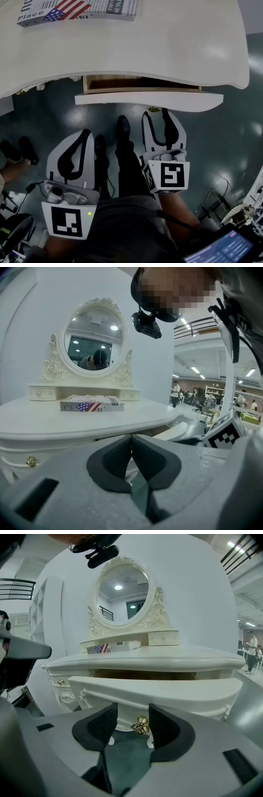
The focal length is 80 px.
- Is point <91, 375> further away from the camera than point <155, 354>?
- No
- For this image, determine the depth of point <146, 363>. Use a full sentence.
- The camera sees point <146, 363> at a depth of 727 millimetres.
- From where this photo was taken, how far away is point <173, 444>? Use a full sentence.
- Point <173, 444> appears at a camera distance of 70 millimetres.
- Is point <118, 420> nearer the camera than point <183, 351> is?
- Yes
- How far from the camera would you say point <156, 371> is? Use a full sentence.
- Looking through the camera, point <156, 371> is about 828 millimetres away.
